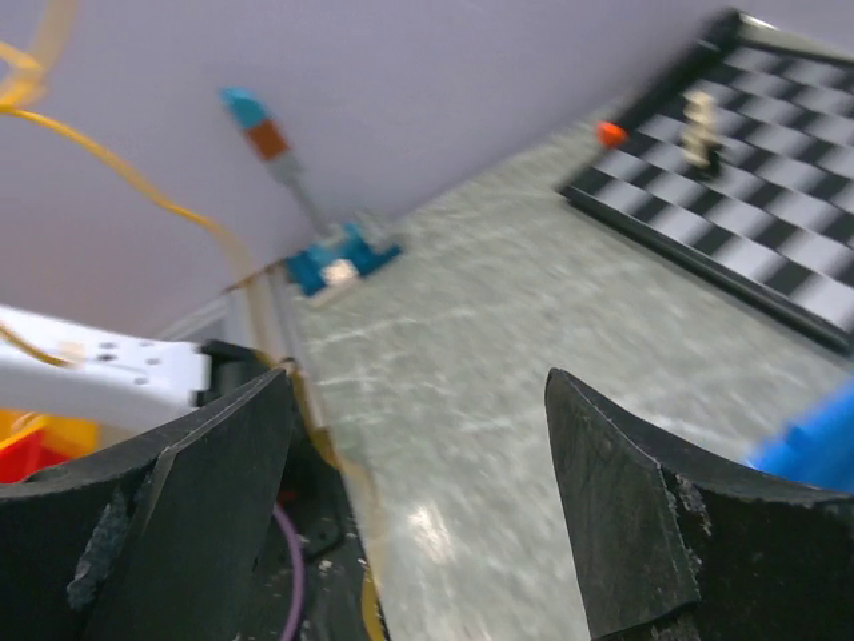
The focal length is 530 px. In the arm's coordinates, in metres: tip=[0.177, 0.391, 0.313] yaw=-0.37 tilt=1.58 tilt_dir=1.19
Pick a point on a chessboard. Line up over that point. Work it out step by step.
Chessboard: at (763, 230)
Spot straight below the gripper: (576, 607)
Offset right in the picture ≈ 0.219 m
Offset up in the picture ≈ 0.280 m
Picture right, in the arm's axes = (cos(yaw), sin(yaw)) = (cos(-0.37), sin(-0.37)) = (0.932, -0.362)
Picture up, in the arm's axes = (-sin(yaw), cos(yaw)) = (0.362, 0.932)
Move = offset right × picture right + offset up × picture up = 0.219 × (0.932, -0.362) + 0.280 × (0.362, 0.932) = (0.305, 0.182) m
Target = tip + move = (0.177, 0.391) + (0.305, 0.182) = (0.482, 0.573) m
Distance to move = √(0.305² + 0.182²) = 0.355 m
Lined up before the move (within 0.02 m)? 0.355 ≥ 0.02, so no
